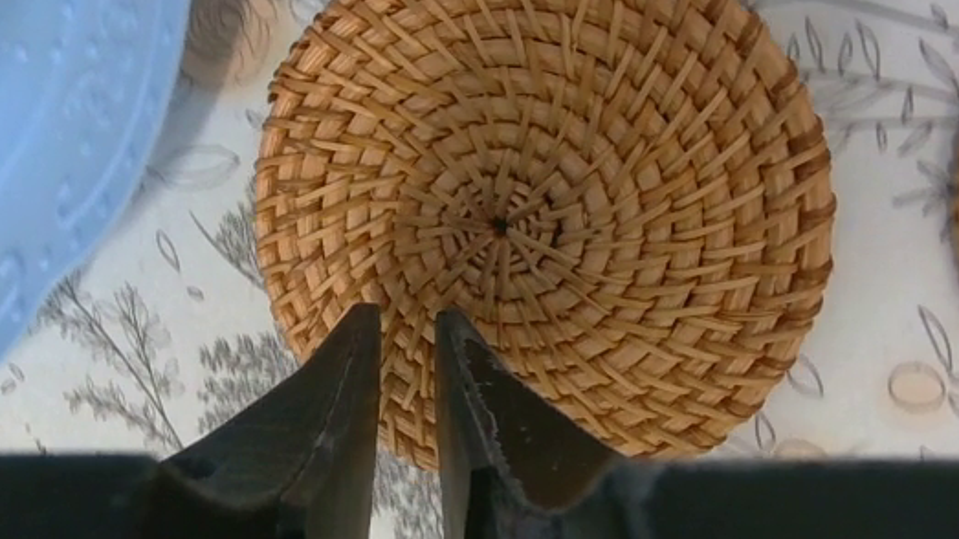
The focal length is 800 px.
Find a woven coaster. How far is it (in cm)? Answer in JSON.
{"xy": [547, 153], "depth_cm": 14.0}
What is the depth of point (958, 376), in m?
0.132
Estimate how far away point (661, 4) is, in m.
0.129
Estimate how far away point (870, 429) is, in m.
0.138
